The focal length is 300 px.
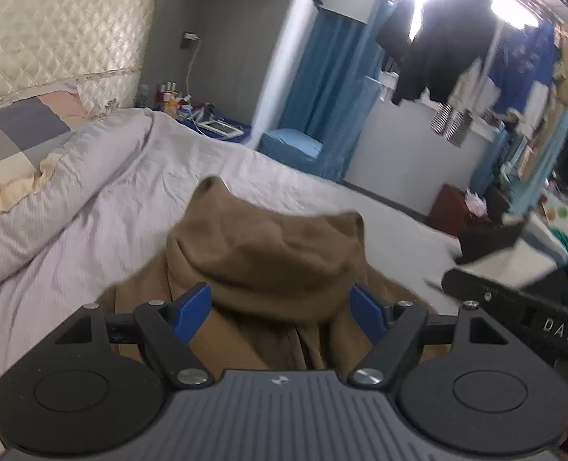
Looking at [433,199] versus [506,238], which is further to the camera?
[433,199]

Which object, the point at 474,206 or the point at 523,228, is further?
the point at 474,206

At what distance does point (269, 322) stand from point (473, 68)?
1763mm

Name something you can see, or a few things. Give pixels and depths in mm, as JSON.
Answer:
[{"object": "brown hooded garment", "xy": [266, 248], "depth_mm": 414}, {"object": "rolled duvet", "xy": [63, 192], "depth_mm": 420}, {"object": "pale grey bed sheet", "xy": [131, 192], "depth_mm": 604}]

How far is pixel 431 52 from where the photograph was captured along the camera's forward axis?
45.72 inches

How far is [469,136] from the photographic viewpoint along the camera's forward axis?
2264 mm

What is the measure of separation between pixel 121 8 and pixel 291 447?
50.53 inches

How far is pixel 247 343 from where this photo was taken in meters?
0.377

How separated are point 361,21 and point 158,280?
2.508m

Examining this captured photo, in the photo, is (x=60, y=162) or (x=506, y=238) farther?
(x=506, y=238)

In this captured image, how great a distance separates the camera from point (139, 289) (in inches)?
15.00

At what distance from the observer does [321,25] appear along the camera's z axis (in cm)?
207.4

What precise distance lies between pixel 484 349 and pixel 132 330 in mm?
105

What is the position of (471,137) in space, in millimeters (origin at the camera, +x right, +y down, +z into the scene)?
(1731, -839, 2261)

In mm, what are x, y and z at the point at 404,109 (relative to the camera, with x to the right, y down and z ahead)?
(1040, -1040, 2286)

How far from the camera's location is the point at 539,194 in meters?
1.284

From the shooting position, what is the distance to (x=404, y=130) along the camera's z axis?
2.374 m

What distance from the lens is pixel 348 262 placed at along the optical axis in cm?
46.3
